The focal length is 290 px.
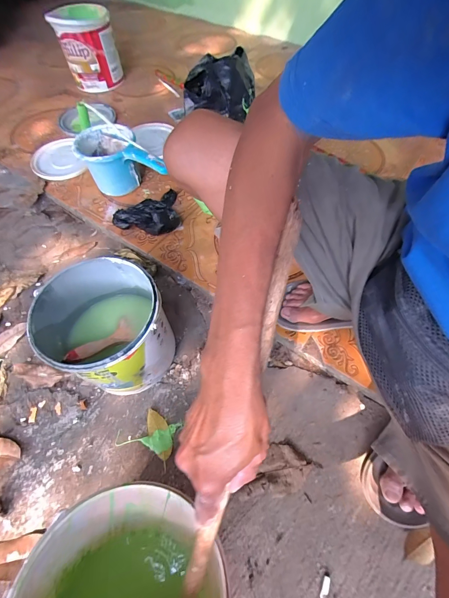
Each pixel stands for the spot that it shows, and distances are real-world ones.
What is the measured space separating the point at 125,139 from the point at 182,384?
609 mm

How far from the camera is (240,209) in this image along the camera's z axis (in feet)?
0.77

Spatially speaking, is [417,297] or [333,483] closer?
[417,297]

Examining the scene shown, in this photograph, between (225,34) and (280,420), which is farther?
(225,34)

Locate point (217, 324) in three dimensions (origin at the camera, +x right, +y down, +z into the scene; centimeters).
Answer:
(-0.5, 2.0, 23.5)

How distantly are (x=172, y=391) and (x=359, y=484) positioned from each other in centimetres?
34.1

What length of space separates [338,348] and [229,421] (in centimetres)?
40.4

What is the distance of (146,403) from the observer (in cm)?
53.2

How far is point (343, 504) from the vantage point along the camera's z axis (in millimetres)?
448

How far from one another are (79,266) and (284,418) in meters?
0.43

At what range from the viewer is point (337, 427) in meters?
0.51

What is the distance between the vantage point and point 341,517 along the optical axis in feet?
1.45

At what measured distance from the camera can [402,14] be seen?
0.17 meters

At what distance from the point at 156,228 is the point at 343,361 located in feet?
1.63

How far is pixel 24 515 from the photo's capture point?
17.91 inches

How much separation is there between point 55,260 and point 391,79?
0.74 m

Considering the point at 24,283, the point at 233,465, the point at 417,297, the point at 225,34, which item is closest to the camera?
the point at 233,465

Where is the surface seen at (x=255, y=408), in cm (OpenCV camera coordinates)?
(2.3, 8.1, 21.5)

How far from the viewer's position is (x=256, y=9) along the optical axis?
1.24 metres

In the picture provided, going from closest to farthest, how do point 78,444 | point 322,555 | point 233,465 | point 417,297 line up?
point 233,465 < point 417,297 < point 322,555 < point 78,444

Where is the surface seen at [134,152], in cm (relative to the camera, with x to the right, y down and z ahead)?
(-20.4, -33.4, 67.0)

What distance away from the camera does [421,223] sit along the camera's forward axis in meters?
0.25

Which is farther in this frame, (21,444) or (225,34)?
(225,34)
